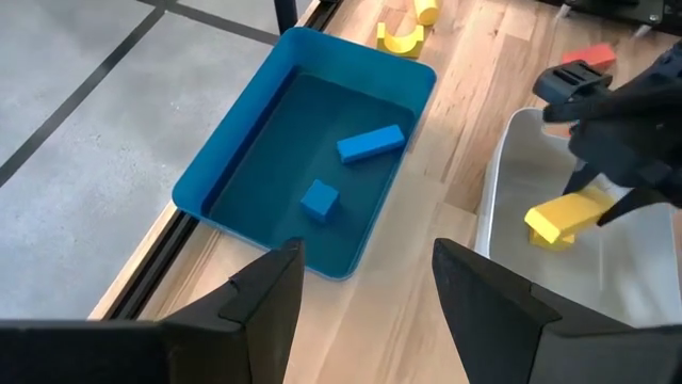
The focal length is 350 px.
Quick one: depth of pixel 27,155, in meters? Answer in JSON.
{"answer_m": 1.384}

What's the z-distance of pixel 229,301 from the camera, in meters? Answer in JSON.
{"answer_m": 0.065}

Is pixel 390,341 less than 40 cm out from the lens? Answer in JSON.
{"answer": true}

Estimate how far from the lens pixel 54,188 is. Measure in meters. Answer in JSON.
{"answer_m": 1.313}

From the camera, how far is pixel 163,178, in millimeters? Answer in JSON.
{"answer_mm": 1324}

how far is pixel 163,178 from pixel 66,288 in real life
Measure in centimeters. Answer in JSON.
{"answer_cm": 48.0}

